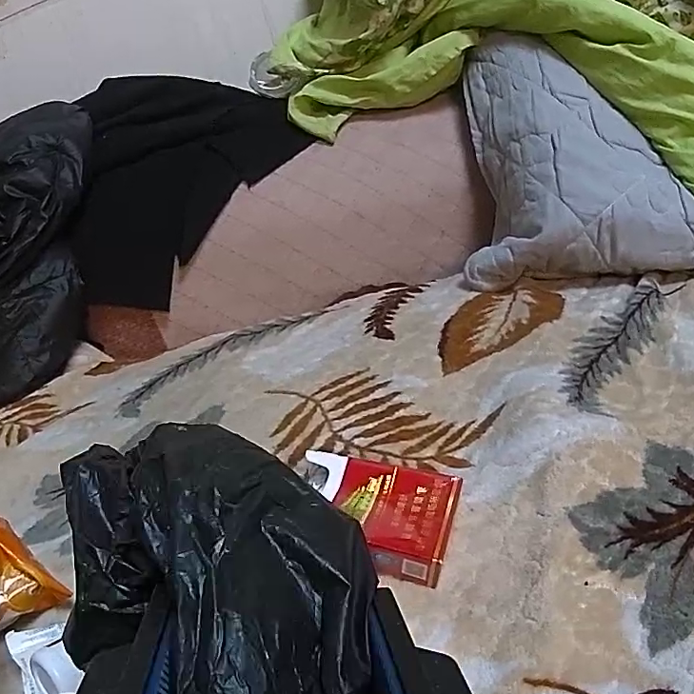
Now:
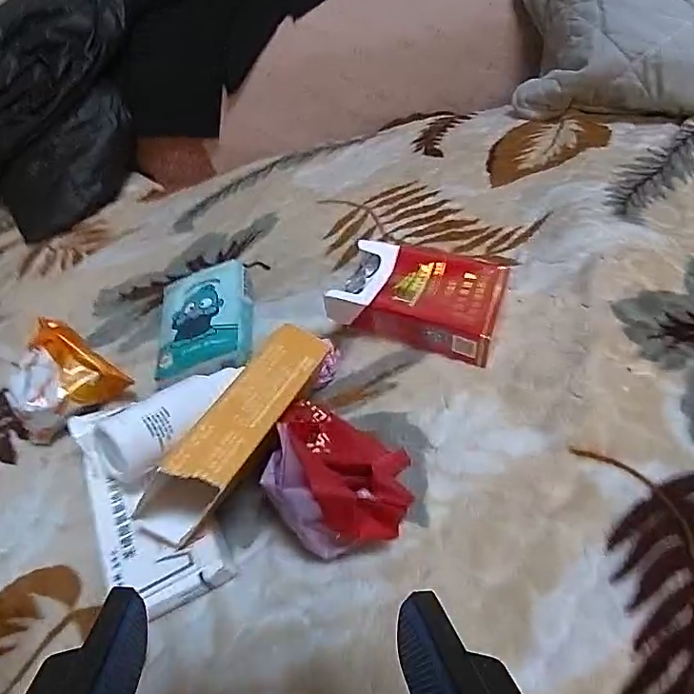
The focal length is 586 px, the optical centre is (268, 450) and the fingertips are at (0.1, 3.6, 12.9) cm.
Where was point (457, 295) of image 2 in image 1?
[408, 513]
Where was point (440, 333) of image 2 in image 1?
[389, 556]
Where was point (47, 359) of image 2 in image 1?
out of view
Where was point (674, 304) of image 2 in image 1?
[633, 501]
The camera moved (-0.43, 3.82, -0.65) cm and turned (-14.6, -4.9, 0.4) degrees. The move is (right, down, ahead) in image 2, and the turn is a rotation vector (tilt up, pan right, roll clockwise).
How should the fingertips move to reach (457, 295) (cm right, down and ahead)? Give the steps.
Same point in image 1: (408, 513)
Lens distortion: too large to triangulate
Estimated depth ≈ 27.9 cm
Right of the camera ≈ 9.6 cm
Down from the camera ≈ -7.9 cm
Offset = (right, down, depth) - fingertips = (9.6, -7.9, 27.9) - (0.1, 3.6, 12.9) = (9.5, -11.5, 15.0) cm
Between the fingers? no
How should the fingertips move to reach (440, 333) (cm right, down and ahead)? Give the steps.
Same point in image 1: (389, 556)
Lens distortion: too large to triangulate
Estimated depth ≈ 27.4 cm
Right of the camera ≈ 8.4 cm
Down from the camera ≈ -5.7 cm
Offset = (right, down, depth) - fingertips = (8.4, -5.7, 27.4) - (0.1, 3.6, 12.9) = (8.3, -9.3, 14.5) cm
Between the fingers? no
